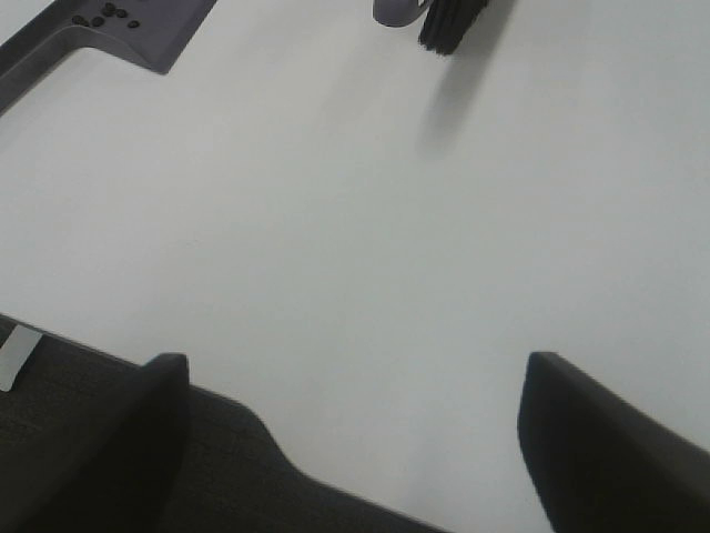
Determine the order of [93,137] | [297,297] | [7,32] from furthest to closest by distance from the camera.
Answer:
[7,32], [93,137], [297,297]

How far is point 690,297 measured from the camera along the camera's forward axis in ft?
1.223

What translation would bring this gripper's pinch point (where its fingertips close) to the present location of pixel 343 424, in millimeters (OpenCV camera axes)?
(-8, 75, 212)

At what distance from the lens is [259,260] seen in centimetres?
38.5

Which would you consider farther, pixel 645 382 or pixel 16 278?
pixel 16 278

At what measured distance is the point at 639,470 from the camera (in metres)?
0.078

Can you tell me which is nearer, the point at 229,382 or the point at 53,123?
the point at 229,382

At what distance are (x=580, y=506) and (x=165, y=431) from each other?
76 mm

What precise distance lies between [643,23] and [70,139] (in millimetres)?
500

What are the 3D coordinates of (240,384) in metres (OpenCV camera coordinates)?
(-0.071, 0.085, 0.344)

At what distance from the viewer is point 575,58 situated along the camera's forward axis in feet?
1.585

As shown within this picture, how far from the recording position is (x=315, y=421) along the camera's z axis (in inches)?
13.12

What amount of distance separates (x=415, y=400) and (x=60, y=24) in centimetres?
43.6

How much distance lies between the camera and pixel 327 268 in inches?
15.02

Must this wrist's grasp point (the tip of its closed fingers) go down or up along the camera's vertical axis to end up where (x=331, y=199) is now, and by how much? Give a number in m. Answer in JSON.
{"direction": "up", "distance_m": 0.066}

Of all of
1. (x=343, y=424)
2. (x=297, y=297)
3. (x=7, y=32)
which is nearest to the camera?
(x=343, y=424)

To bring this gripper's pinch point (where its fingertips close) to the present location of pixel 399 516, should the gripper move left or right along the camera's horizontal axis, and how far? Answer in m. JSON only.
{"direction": "right", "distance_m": 0.025}

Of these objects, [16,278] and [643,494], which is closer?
[643,494]

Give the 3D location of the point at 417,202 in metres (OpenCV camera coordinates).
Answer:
(0.046, -0.033, 0.408)

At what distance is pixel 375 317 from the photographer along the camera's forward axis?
36.4cm

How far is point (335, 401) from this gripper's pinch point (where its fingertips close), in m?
0.227

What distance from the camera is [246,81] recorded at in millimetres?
468

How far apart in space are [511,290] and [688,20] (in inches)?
13.10

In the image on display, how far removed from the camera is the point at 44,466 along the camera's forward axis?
7.5 cm

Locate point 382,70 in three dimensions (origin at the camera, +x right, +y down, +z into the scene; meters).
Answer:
(0.023, -0.151, 0.475)

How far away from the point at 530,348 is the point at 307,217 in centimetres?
17.6

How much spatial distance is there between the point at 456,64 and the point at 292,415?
320 mm
